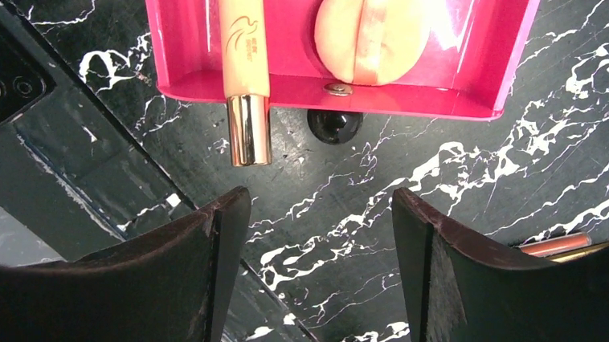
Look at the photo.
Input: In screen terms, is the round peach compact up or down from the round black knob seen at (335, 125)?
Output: up
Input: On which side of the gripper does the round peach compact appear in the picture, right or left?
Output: right
